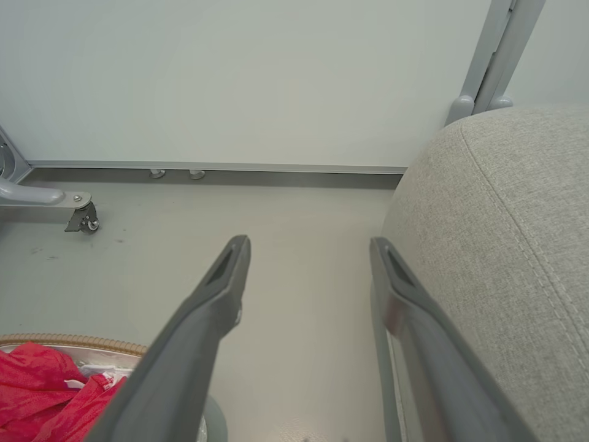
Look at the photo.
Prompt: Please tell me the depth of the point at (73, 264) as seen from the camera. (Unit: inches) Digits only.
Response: 22.9

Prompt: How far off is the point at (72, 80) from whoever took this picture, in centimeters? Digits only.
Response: 54.5

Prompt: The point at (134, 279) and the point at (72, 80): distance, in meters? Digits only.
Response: 0.385

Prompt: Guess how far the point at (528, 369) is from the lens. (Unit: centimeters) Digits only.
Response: 15.2

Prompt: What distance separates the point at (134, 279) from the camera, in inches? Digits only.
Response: 21.8

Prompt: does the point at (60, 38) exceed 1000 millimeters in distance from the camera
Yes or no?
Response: no

